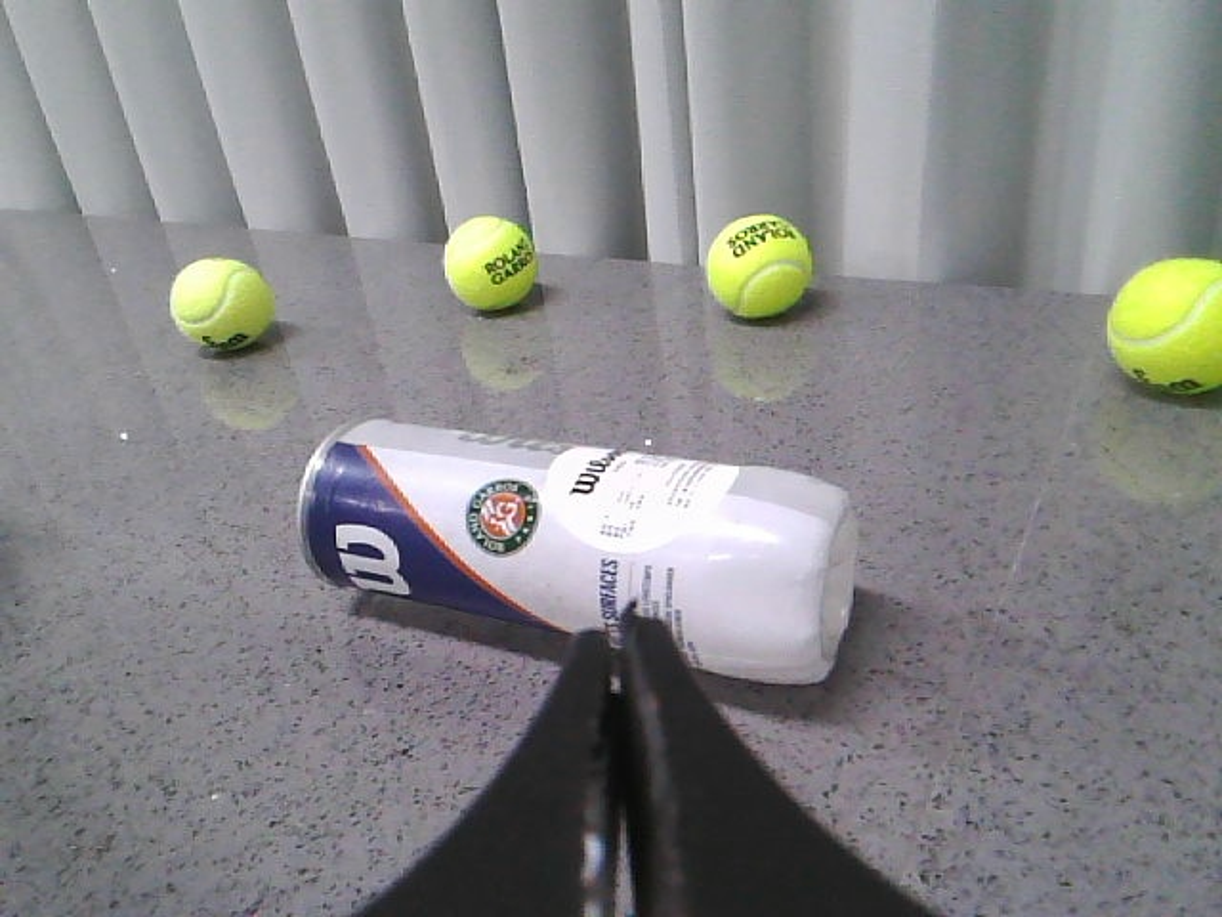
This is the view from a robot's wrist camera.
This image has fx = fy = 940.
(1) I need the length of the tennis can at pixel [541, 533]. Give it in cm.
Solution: 21.8 cm
